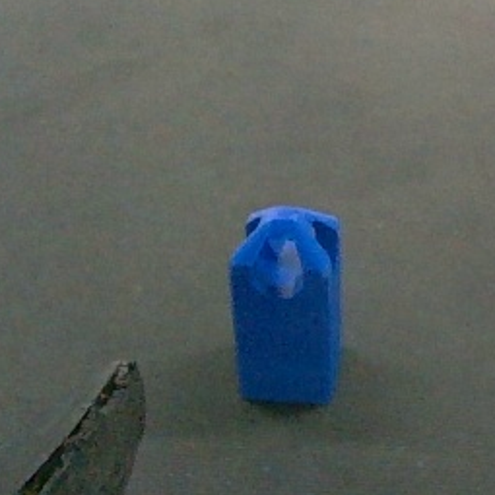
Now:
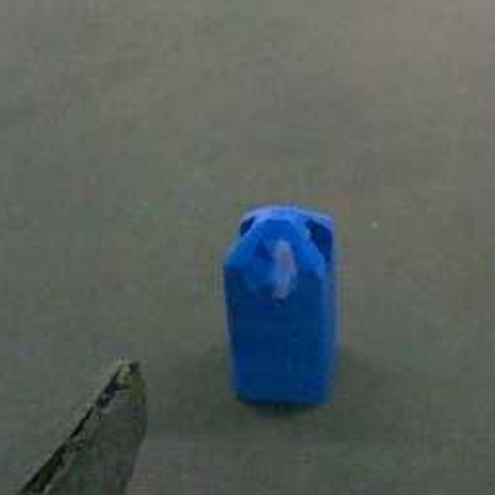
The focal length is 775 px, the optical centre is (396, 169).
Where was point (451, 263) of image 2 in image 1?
[456, 263]
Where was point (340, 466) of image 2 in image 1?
[346, 467]
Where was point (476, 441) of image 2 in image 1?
[482, 442]
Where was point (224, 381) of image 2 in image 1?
[229, 381]
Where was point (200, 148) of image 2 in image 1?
[205, 148]
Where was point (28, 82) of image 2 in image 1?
[32, 81]
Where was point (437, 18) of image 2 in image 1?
[441, 18]
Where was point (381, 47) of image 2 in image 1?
[385, 47]
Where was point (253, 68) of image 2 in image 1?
[257, 68]
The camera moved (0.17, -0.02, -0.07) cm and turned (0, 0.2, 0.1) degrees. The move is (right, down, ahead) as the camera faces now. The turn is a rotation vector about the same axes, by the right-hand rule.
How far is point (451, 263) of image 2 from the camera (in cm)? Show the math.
Match in image 1: (456, 263)
Lens distortion: small
Without the rotation = (456, 263) rotated by (0, -0.2, -0.1) degrees = (453, 263)
Shift in x = 453 - 451 = 2 px, too small to triangulate
Depth by eye ≈ 49.1 cm
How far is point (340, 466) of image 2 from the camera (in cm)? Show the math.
Match in image 1: (346, 467)
Lens distortion: small
Without the rotation = (346, 467) rotated by (0, -0.2, -0.1) degrees = (344, 467)
Shift in x = 344 - 340 = 4 px, too small to triangulate
Depth by eye ≈ 34.2 cm
